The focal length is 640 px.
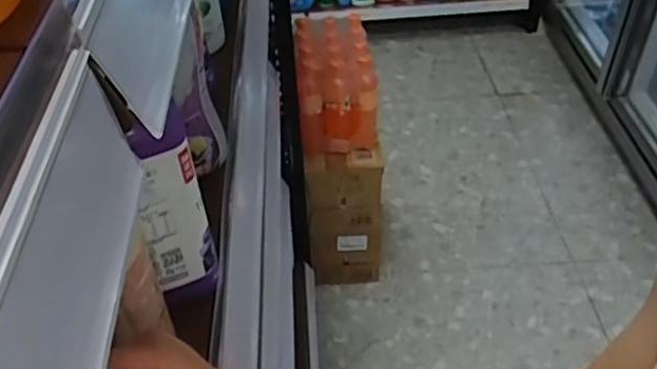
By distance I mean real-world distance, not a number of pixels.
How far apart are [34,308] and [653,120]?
2276 millimetres

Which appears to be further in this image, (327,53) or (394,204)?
(394,204)

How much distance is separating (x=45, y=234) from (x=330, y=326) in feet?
5.488

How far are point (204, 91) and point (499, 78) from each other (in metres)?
2.289

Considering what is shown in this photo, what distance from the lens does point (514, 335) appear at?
5.722ft

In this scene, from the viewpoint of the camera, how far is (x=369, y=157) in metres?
1.596

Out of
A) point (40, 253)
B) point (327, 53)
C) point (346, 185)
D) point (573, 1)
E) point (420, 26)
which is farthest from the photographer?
point (420, 26)

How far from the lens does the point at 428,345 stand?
1723 millimetres

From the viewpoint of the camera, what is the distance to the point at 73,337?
131 millimetres

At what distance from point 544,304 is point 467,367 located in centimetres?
33.5

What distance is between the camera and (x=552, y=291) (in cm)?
186.1

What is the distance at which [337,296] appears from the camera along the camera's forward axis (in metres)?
1.830

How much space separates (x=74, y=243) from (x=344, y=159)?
1450mm

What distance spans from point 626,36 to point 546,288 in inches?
33.88

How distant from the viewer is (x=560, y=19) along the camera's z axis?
8.599 feet

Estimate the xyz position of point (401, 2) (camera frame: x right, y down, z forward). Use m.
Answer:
(0.314, -0.786, 2.753)

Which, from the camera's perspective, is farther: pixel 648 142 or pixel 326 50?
pixel 648 142

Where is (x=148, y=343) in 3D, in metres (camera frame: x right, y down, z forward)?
(-0.082, 0.072, 0.289)

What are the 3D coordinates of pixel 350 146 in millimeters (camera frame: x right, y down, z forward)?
(55, -97, 1600)

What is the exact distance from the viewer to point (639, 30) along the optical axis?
205.3cm

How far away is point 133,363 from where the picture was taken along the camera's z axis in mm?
276

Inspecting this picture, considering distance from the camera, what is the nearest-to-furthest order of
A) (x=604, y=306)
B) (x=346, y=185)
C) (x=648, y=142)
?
(x=346, y=185) < (x=604, y=306) < (x=648, y=142)

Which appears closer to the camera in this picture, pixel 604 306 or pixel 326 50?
pixel 326 50
